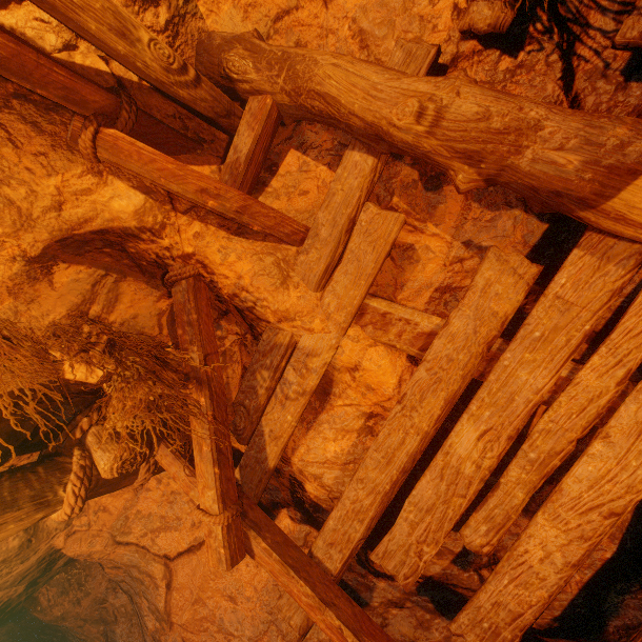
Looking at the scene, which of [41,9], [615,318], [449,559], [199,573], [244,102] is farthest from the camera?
[199,573]

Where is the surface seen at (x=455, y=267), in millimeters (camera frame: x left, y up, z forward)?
(-807, 318, 2036)

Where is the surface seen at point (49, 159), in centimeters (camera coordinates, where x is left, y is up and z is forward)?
(137, 82, 171)

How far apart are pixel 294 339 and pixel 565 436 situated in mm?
1502

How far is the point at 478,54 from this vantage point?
1.84 m

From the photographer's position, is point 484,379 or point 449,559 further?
point 449,559

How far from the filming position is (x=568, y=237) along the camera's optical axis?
1793 millimetres

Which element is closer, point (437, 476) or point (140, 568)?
point (437, 476)

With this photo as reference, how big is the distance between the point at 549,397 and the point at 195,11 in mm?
3003

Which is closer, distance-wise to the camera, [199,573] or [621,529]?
[621,529]

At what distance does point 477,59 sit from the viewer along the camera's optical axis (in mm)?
1843

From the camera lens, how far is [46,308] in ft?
6.69

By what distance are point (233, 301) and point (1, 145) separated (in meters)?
1.32

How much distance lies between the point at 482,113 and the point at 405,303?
1.04 metres

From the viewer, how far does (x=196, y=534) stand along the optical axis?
289 cm

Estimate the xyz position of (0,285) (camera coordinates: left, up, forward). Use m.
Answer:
(1.80, 0.20, 1.89)

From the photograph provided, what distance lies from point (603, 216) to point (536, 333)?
54 centimetres

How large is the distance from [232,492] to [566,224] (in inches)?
96.3

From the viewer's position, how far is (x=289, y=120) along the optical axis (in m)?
2.19

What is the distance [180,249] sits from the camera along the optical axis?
2088 mm

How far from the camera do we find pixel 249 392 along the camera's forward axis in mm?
2323

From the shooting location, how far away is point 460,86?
1475 mm

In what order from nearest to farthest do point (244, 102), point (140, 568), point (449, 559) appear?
1. point (449, 559)
2. point (244, 102)
3. point (140, 568)
